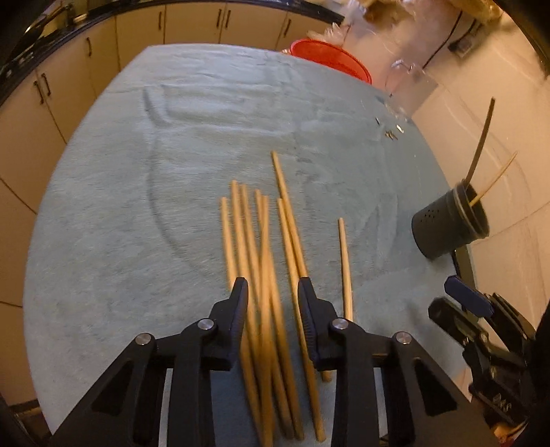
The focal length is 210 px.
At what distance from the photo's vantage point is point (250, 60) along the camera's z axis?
322 mm

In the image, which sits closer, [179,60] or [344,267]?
[344,267]

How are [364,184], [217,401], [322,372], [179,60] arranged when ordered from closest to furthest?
1. [217,401]
2. [322,372]
3. [364,184]
4. [179,60]

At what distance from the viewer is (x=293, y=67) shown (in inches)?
13.83

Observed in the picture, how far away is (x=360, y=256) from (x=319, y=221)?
0.058 meters

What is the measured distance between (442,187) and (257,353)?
470 mm

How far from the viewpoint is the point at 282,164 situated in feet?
0.738

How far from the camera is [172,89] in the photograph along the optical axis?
0.234 meters

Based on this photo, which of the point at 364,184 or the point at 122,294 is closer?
the point at 122,294

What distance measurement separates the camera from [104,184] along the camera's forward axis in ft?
0.521

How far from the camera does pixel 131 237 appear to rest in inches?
5.97

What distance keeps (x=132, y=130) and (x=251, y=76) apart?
219 mm

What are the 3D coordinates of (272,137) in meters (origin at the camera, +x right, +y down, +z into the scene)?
(0.000, -0.111, 0.239)

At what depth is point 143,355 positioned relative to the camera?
0.187 feet

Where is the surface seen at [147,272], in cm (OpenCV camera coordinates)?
(-10.1, 3.5, 14.6)

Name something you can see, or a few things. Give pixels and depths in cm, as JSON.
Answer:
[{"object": "blue cloth", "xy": [120, 206], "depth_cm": 15.7}]

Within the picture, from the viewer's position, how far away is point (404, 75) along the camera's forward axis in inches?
12.97

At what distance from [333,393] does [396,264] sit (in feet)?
0.524
